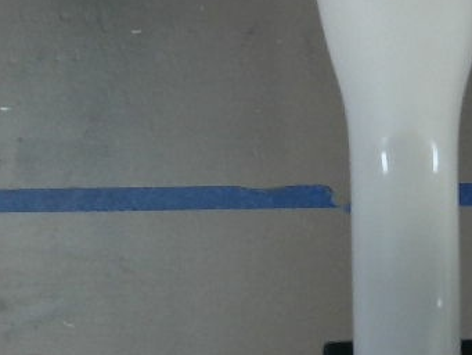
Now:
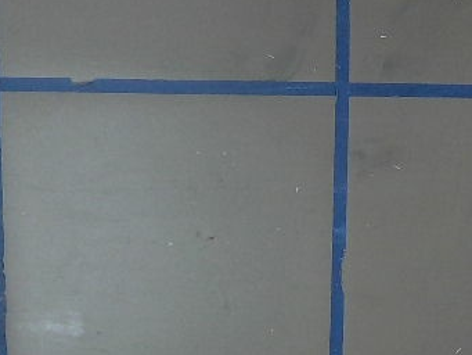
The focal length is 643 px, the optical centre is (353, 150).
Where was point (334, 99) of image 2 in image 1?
out of view
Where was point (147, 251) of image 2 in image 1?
out of view
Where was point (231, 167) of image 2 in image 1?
out of view
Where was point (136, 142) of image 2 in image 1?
out of view
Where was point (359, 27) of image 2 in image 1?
out of view
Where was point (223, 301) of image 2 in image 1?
out of view
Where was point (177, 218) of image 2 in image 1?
out of view
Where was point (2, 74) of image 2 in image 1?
out of view
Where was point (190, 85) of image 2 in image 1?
out of view
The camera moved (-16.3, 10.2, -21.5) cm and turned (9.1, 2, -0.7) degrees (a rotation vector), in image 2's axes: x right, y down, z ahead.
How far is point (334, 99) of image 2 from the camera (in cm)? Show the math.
Same point in image 1: out of view, so can't triangulate
Depth ≈ 46.0 cm
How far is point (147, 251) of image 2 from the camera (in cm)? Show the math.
Same point in image 1: out of view, so can't triangulate
Depth ≈ 46.6 cm
